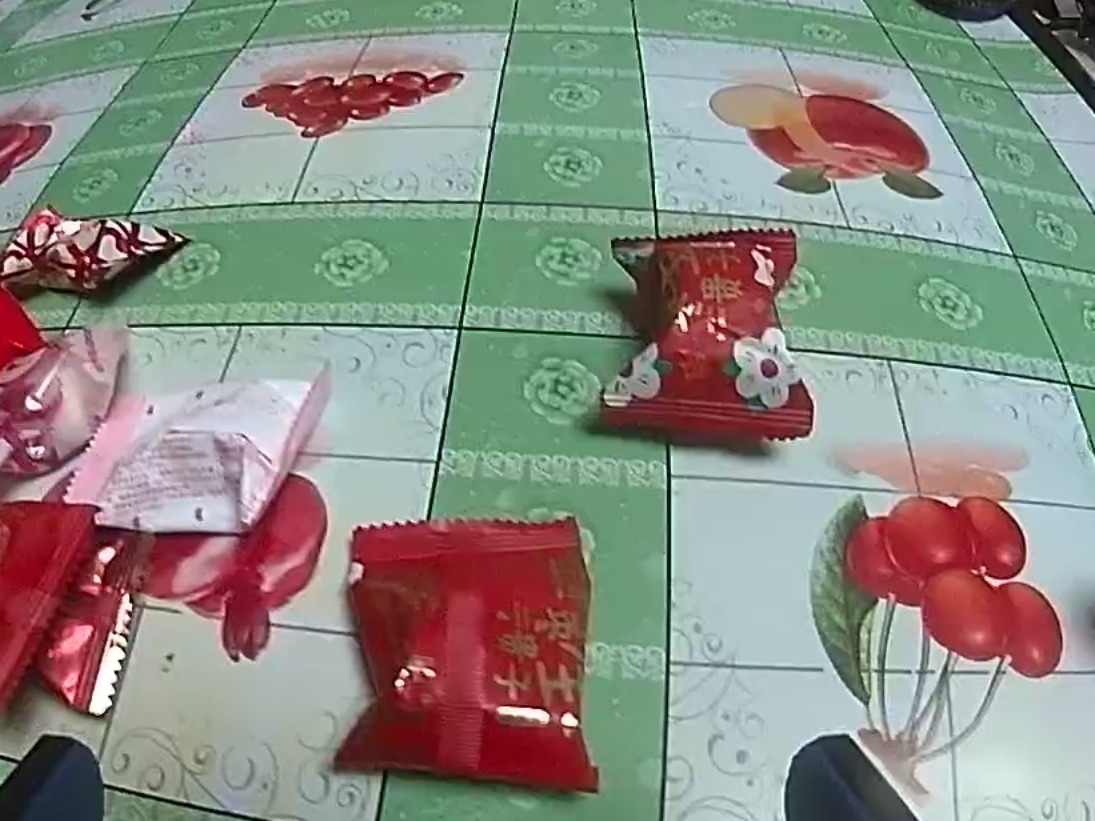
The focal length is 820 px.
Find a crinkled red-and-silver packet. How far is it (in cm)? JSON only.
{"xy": [58, 251], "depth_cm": 24.7}
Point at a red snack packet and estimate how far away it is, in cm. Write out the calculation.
Pixel: (472, 612)
Endpoints: (364, 655), (584, 655)
Size in the image = 584 - 364 = 220 px
Real size: about 4.6 cm
Distance = focal length * real size / size in the image = 820 * 4.6 / 220 = 17.1 cm
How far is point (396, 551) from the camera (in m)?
0.186
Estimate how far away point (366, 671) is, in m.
0.179
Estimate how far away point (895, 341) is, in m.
0.213
